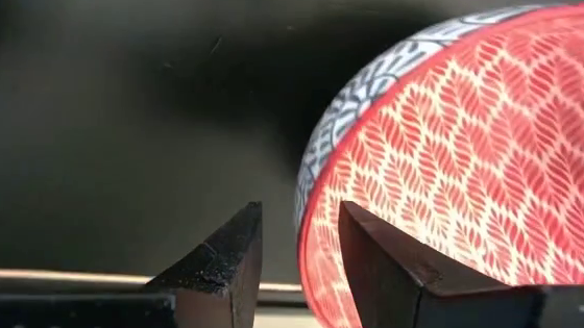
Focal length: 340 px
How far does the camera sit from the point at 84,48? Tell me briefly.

0.120 m or so.

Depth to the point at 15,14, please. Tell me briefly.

Close to 0.112 m.

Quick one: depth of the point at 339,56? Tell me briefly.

0.130 m, roughly.

